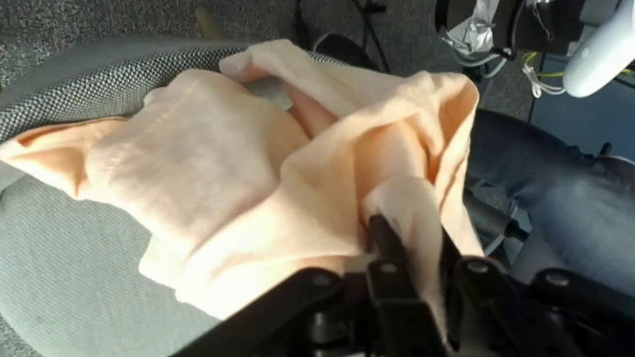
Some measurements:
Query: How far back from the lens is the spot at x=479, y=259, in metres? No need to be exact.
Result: 0.13m.
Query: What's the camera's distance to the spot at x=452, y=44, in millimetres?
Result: 387mm.
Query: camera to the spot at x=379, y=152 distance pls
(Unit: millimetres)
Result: 175mm.
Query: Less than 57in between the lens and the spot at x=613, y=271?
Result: Yes.
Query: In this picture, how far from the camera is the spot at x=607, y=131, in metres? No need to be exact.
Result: 1.37m.
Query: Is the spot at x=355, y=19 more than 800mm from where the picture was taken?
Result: Yes.
